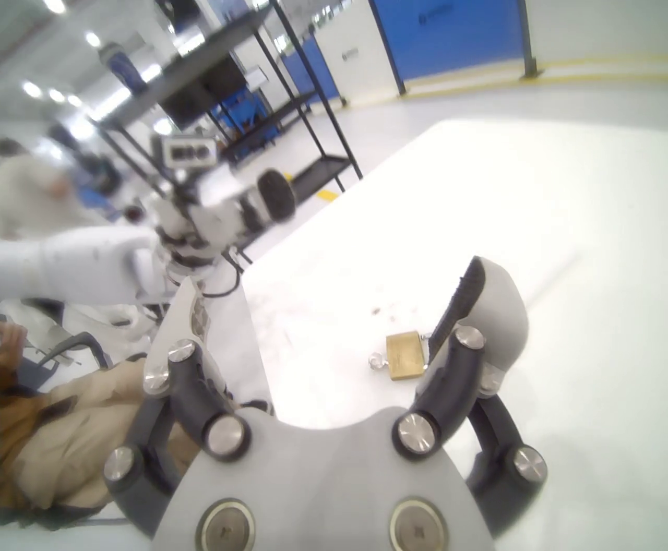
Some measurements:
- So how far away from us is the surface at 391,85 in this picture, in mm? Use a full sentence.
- The camera depth at the surface at 391,85 is 2965 millimeters.
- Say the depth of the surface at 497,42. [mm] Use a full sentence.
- The surface at 497,42 appears at a camera distance of 1837 millimeters.
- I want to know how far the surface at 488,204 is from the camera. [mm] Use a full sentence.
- The distance between the lens and the surface at 488,204 is 333 millimeters.
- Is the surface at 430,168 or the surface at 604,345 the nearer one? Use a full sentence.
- Comparing how far the surface at 430,168 and the surface at 604,345 are from the camera, the nearer is the surface at 604,345.
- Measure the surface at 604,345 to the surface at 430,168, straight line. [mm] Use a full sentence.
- The distance of the surface at 604,345 from the surface at 430,168 is about 365 millimeters.
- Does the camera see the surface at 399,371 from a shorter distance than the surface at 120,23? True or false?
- true
